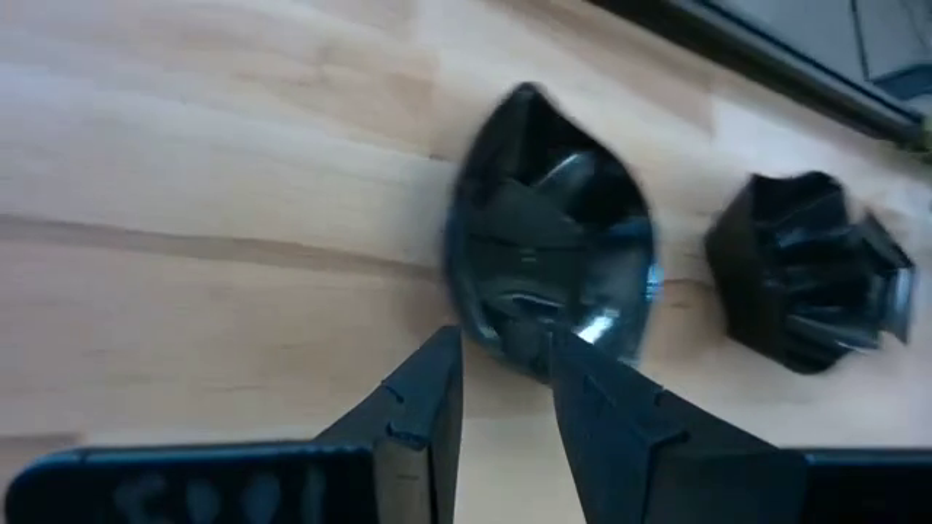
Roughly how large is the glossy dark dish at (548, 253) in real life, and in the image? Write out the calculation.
Real size: about 8.2 cm
Edges: (461, 172), (642, 333)
Size in pixels = sqrt((642 - 461)^2 + (333 - 172)^2) = 242 px
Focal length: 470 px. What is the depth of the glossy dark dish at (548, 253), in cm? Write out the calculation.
Depth = focal length * real size / size in pixels = 470 * 8.2 / 242 = 15.9 cm
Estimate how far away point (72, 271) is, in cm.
11.4
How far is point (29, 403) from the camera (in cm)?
10.6
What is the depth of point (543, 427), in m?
0.168
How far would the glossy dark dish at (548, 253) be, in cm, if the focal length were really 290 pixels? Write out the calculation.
Depth = focal length * real size / size in pixels = 290 * 8.2 / 242 = 9.8 cm
